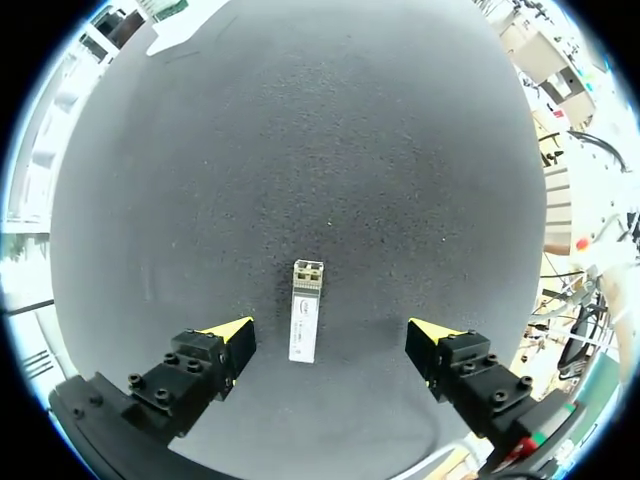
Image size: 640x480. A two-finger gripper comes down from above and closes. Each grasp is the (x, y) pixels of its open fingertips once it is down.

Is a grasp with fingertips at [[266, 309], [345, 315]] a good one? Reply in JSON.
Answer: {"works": true}

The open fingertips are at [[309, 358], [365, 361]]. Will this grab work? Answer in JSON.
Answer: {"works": false, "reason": "finger_hits_object"}

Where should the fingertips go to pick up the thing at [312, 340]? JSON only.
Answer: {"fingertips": [[271, 309], [339, 317]]}

